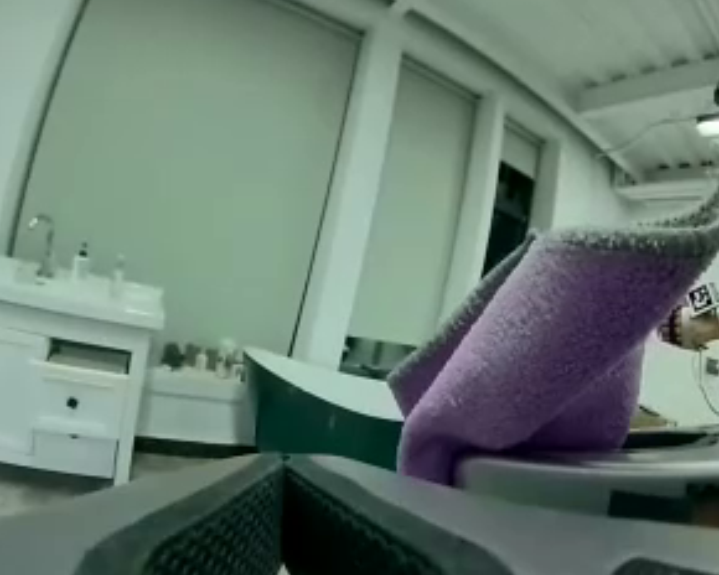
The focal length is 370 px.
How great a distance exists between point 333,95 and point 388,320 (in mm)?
1393

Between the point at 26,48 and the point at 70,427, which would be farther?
the point at 26,48

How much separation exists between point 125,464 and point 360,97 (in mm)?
2067

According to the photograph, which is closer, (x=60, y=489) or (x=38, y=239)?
(x=60, y=489)

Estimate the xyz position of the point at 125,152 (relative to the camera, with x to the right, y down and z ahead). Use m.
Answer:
(-1.072, -0.641, 1.453)

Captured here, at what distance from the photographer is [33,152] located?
3.995ft

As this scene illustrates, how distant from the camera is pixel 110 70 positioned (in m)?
1.350

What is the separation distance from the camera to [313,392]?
123.0 centimetres

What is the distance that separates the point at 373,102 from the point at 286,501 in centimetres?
215.4

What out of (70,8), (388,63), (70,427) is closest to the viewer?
(70,427)

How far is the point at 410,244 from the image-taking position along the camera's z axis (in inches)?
93.88

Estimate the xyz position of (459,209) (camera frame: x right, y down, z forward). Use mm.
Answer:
(701, -532, 2582)

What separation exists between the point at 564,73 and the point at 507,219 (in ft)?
3.955

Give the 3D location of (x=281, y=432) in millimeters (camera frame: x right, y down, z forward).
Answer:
(-270, 533, 1295)

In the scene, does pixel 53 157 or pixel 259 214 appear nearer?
pixel 53 157

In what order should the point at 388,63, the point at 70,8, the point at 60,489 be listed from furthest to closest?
the point at 388,63 > the point at 70,8 > the point at 60,489

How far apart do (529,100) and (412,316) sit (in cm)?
186.1

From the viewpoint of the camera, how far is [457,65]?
224.3 centimetres

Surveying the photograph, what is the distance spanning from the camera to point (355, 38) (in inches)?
79.89

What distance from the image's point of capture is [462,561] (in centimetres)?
5.8

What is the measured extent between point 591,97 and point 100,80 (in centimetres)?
334.5

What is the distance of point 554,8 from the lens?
1.913 m

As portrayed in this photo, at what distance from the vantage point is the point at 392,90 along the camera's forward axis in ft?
6.606
